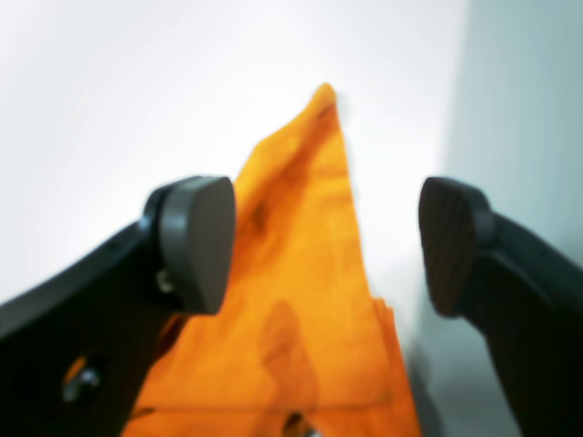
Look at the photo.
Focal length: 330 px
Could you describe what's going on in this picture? A crumpled piece of bright orange fabric lies on a smooth white surface. Two dark, blurry gripper fingers reach in from the left and right sides, with the cloth between them. A greyish area runs down the right side of the view.
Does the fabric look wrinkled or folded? Yes, it has visible folds and creases.
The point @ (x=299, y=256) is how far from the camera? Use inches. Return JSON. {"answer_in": 9.4}
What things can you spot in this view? Orange cloth, two dark gripper fingers, white surface
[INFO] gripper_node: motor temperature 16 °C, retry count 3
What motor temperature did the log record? 16 °C
